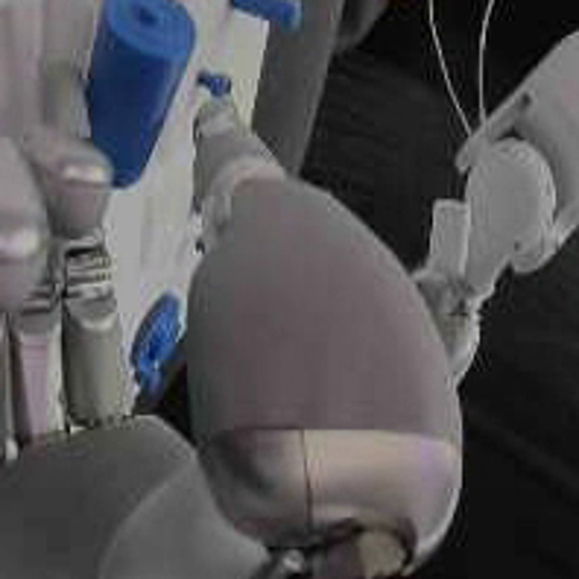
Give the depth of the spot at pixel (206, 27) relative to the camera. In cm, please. Around 19.5 centimetres.
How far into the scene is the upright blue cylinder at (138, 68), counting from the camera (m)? Around 0.104 metres.
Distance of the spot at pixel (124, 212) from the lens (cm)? Around 19.7 centimetres.
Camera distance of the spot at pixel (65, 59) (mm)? Around 112 millimetres.
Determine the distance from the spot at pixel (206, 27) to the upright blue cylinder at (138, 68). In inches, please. Around 4.3 inches.
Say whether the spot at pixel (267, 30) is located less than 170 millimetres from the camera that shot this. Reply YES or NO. NO.
